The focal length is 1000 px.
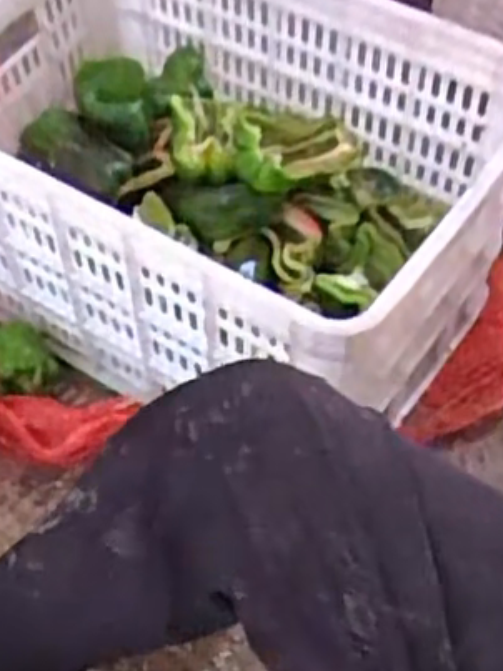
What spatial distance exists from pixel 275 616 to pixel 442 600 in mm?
100

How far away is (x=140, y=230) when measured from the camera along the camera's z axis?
2.606 feet

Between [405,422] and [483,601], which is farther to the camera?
[405,422]

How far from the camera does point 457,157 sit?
3.237ft

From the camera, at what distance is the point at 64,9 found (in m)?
1.052

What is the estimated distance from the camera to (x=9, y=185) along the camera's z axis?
0.864 m

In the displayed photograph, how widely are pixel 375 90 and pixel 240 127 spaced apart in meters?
0.133

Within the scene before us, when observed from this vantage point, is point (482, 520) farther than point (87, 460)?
No

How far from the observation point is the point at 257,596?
0.582m

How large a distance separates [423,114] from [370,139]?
0.068 meters

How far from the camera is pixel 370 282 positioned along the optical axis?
0.963 metres

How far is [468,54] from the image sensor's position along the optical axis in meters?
0.918

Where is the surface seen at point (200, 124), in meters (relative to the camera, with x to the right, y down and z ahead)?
(-0.052, -0.207, 1.023)

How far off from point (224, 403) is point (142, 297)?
0.962 ft

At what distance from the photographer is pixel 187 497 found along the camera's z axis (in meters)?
0.598

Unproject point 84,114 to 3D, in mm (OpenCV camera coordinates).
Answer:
(-174, -226, 1053)

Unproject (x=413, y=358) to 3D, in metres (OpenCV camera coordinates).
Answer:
(0.147, 0.023, 0.930)

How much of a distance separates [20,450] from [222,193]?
0.329m

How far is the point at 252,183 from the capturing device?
0.990 m

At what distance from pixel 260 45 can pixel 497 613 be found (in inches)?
26.75
